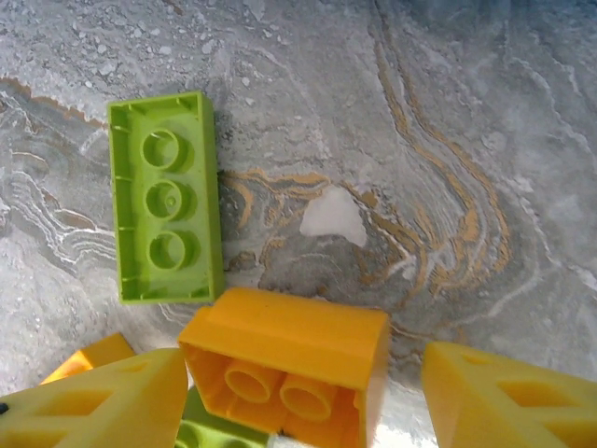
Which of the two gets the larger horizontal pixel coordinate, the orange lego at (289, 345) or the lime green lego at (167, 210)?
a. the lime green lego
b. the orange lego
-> b
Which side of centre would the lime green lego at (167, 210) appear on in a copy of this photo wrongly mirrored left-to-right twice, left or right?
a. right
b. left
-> b
